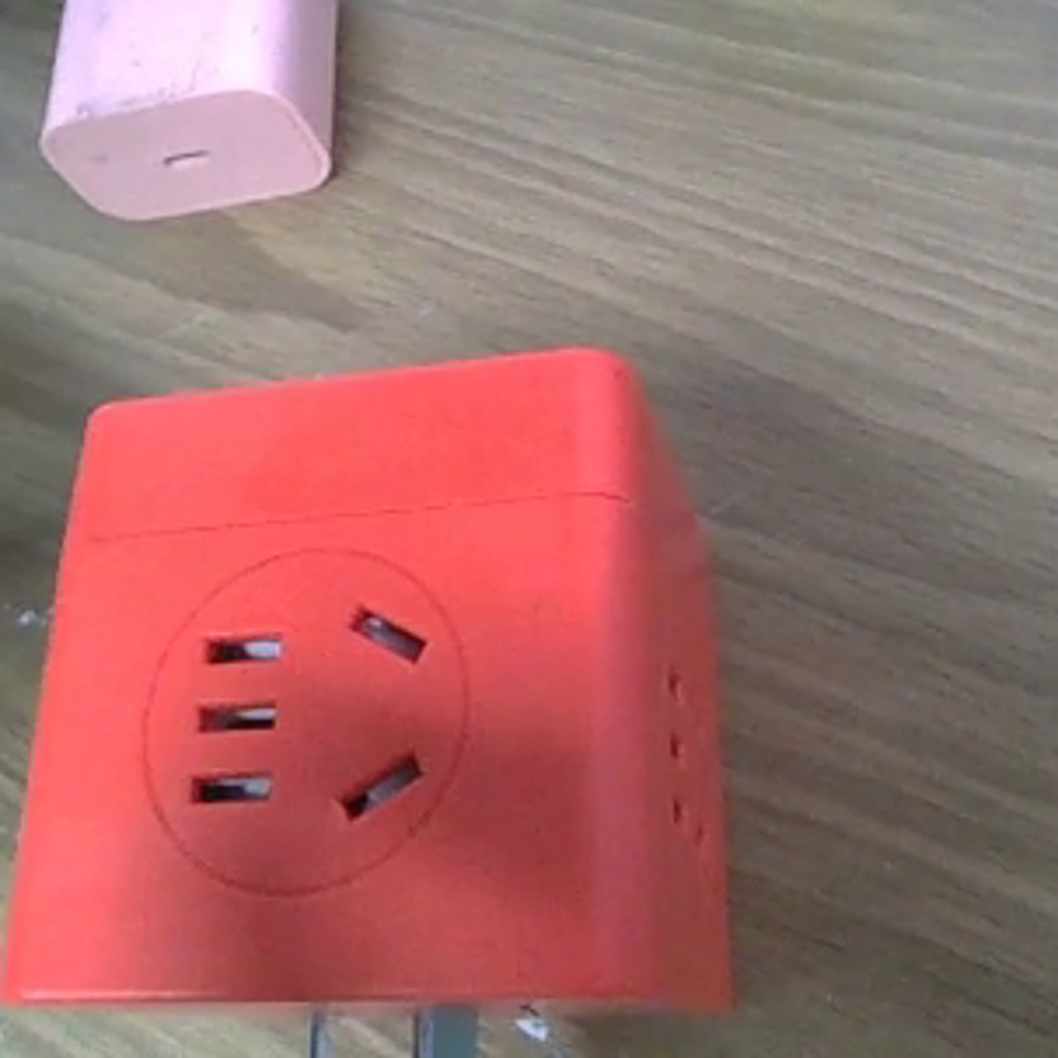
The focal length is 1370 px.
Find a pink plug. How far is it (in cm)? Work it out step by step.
Position in the image: (190, 106)
Edges: (57, 52), (333, 52)
Size in pixels = 333 - 57 = 276 px
Real size: about 4.3 cm
Distance = focal length * real size / size in pixels = 1370 * 4.3 / 276 = 21.3 cm
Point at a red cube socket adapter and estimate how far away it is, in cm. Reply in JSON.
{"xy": [375, 745], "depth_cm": 11.9}
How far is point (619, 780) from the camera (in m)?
0.11
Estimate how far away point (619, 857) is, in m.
0.11
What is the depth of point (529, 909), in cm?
11.1
